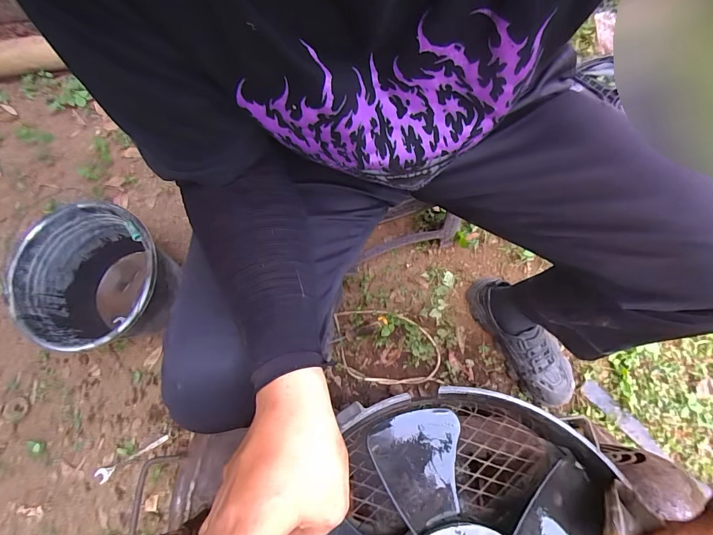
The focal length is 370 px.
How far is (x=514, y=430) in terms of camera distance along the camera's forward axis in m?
0.339

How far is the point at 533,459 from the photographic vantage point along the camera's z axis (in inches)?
13.12

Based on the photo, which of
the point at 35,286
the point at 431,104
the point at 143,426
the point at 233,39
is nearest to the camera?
the point at 233,39

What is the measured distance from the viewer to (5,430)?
805mm

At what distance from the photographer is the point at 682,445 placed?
29.02 inches

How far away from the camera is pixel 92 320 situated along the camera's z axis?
80.5 centimetres

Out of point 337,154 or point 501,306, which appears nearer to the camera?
point 337,154

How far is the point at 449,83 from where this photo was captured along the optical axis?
28.8cm

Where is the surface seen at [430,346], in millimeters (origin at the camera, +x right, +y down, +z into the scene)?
(168, 176, 831)

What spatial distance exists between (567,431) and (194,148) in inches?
14.58

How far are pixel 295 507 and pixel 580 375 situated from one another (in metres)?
0.781

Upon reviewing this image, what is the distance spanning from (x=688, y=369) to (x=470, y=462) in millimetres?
749

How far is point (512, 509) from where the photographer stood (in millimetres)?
319

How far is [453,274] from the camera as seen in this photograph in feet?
2.851

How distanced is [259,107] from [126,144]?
2.714 feet

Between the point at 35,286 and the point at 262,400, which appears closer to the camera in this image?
the point at 262,400

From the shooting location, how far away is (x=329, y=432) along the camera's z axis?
0.856 ft

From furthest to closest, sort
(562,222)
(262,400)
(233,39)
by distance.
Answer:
(562,222)
(262,400)
(233,39)

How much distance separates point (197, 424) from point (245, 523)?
16.1 cm

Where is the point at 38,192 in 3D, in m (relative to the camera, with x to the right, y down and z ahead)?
(-0.708, -0.168, 0.863)

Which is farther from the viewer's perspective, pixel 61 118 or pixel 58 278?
pixel 61 118

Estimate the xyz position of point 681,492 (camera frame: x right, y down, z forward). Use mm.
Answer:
(281, 194, 312)

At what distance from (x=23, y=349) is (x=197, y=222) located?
0.794 metres
